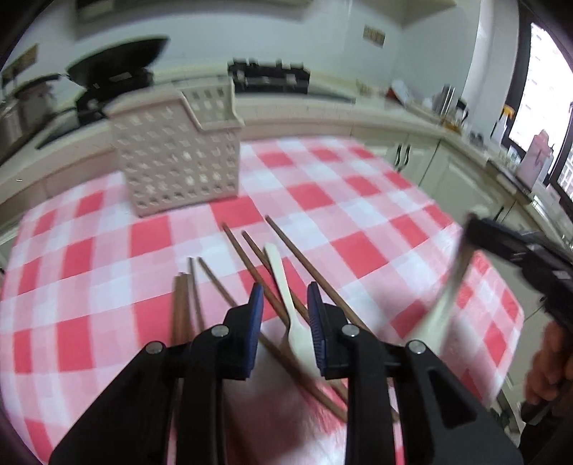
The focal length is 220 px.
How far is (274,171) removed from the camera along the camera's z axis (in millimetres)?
353

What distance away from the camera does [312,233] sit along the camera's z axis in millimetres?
265

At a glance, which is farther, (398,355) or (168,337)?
(168,337)

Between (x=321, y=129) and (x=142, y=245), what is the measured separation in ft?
1.451

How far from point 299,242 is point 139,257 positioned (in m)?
0.185

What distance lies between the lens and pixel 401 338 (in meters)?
0.182

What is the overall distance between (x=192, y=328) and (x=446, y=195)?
3.637 ft

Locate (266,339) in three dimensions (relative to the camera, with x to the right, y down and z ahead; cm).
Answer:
(-1.6, 8.6, 17.0)

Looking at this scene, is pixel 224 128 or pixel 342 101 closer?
pixel 224 128

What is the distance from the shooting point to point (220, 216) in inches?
10.43

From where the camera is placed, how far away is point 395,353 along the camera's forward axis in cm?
6.7

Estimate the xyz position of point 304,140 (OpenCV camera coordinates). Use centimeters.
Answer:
(4.3, -21.5, 46.7)

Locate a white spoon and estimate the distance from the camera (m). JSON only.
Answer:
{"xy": [286, 304], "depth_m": 0.194}

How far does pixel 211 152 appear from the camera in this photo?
8.91 inches

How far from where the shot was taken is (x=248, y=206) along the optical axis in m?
0.284

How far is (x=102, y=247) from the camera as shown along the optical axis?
202 mm

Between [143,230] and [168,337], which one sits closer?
[168,337]

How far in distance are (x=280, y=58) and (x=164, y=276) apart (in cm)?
101.9
